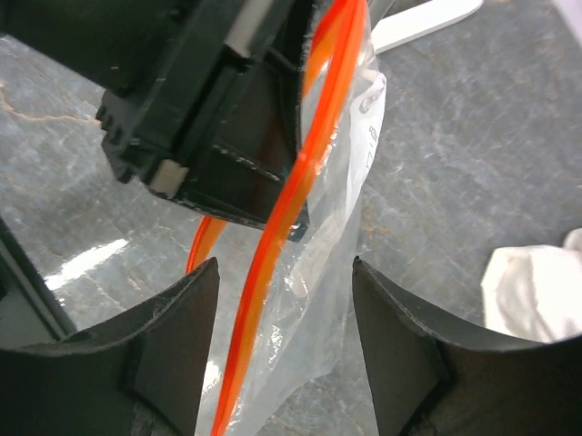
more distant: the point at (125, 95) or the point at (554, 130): the point at (554, 130)
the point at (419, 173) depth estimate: 41.3 cm
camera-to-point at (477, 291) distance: 41.1 cm
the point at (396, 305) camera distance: 9.5 cm
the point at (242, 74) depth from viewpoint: 11.1 cm
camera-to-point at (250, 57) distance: 10.5 cm
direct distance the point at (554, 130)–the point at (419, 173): 20.5 cm
